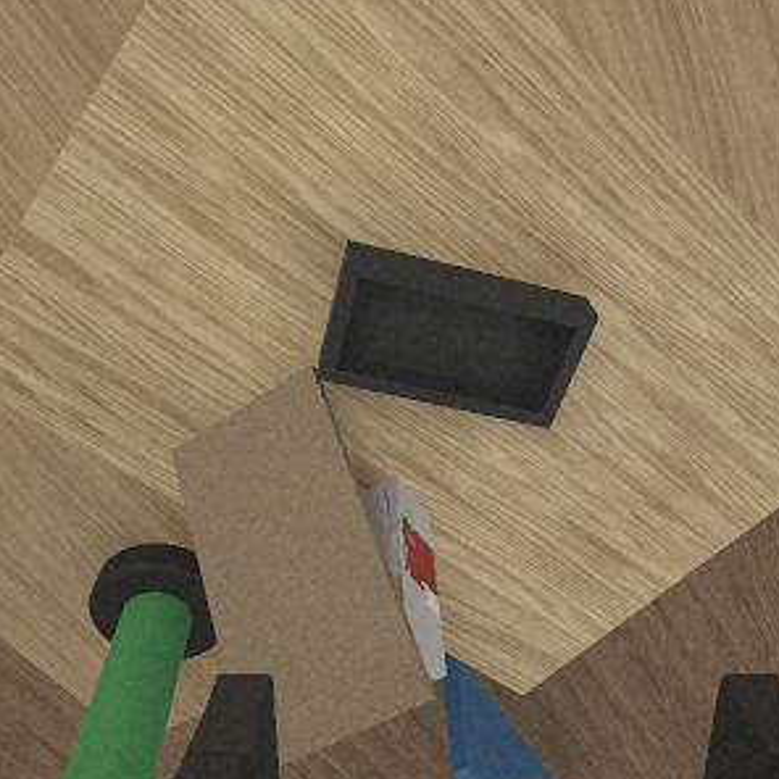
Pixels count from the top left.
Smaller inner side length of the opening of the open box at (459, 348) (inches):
2.1
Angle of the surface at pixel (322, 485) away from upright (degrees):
35
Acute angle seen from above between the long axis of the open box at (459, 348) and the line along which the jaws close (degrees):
15
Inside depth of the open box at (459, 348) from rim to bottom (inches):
0.7
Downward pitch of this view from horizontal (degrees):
60
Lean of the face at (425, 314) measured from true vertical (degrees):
90
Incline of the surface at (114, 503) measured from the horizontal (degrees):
0
